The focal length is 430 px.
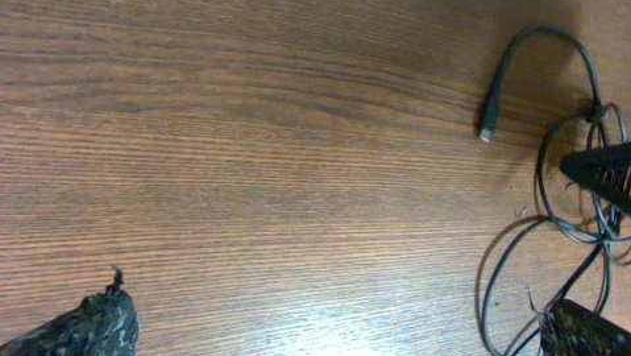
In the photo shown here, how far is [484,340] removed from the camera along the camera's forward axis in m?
0.310

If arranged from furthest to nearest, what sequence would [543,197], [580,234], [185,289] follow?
[580,234]
[543,197]
[185,289]

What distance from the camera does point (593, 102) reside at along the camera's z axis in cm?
36.7

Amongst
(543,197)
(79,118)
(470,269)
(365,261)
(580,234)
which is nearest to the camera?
(79,118)

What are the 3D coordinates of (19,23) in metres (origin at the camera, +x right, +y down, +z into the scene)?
(-0.118, -0.062, 0.177)

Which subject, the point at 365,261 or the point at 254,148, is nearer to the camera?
the point at 254,148

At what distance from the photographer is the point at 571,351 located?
8.3cm

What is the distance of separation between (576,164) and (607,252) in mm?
132

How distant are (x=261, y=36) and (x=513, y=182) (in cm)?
21.8

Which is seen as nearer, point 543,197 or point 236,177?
point 236,177

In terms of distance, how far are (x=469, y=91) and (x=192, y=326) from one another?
0.229 metres

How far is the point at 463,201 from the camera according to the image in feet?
0.966

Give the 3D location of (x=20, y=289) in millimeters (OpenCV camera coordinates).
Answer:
(-119, 45, 182)

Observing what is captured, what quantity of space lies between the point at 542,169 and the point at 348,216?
0.184 m

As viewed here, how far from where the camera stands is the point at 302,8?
0.764ft

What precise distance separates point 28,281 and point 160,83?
9.9 centimetres

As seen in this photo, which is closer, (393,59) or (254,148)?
(254,148)

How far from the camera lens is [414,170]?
0.273m

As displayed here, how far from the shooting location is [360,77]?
0.826 ft

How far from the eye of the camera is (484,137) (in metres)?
0.298

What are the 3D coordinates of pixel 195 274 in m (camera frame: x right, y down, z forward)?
(-0.058, 0.047, 0.213)

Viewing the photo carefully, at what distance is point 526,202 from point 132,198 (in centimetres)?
28.0

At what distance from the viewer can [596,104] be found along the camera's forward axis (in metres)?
0.366
